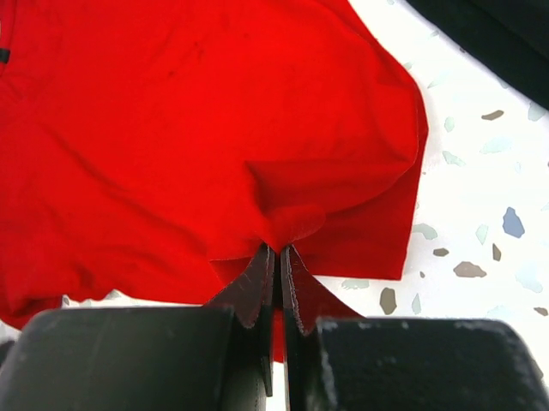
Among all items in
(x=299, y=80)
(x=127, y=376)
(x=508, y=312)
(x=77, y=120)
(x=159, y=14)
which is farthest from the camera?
(x=77, y=120)

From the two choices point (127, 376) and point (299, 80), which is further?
point (299, 80)

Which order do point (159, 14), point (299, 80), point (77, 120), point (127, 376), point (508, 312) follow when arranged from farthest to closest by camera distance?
1. point (77, 120)
2. point (159, 14)
3. point (299, 80)
4. point (508, 312)
5. point (127, 376)

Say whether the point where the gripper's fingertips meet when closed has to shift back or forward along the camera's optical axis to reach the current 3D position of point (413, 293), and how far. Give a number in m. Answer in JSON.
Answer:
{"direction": "forward", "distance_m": 0.102}

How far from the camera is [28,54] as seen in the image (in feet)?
1.244

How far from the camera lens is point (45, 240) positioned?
0.372 meters

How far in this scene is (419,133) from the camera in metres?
0.249

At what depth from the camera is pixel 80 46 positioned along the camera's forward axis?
0.357 metres

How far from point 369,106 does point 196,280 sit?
0.219m

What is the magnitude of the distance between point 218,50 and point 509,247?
0.289 m

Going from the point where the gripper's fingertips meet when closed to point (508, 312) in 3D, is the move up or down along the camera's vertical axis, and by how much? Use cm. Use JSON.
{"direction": "down", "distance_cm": 5.3}

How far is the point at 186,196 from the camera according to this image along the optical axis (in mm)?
328

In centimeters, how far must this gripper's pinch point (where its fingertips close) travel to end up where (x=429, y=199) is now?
15.2

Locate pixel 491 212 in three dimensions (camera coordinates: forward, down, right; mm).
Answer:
(236, 1, 148)

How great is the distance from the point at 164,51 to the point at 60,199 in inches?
7.78

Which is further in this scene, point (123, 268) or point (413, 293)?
point (123, 268)

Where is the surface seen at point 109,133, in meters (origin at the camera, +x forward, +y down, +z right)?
(0.352, -0.082, -0.181)

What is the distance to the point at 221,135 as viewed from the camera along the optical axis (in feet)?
1.036

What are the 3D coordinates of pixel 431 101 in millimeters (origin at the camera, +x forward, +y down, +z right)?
(250, -82, 112)

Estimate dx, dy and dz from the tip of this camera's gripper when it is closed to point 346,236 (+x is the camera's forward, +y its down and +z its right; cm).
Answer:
(11.5, 0.2, 5.3)

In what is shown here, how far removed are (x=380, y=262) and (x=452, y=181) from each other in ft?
0.261

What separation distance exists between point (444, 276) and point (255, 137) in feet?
0.634

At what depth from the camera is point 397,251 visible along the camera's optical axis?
25.5cm

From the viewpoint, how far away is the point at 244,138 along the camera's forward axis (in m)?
0.309

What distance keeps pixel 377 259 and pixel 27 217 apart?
1.262ft

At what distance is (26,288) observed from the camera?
0.362 meters

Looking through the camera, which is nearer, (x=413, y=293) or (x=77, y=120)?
(x=413, y=293)
